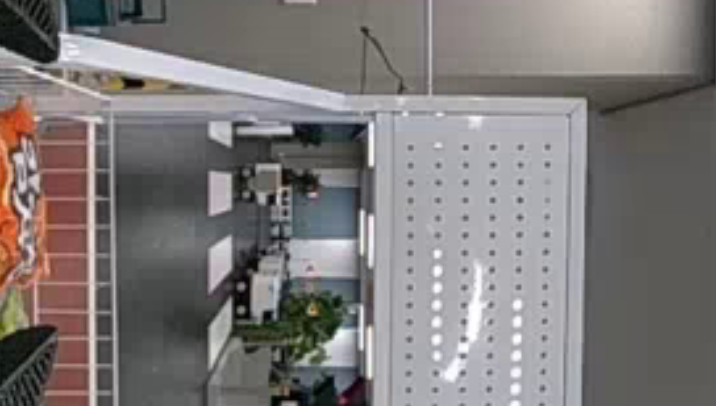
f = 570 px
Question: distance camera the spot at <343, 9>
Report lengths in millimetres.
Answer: 2152 millimetres

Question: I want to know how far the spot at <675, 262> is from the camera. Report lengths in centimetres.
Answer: 249.2 centimetres

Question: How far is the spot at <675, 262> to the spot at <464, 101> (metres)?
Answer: 2.310 metres

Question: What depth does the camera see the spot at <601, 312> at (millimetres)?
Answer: 3080 millimetres

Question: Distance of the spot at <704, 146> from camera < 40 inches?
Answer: No

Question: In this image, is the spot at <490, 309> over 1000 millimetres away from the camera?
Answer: No

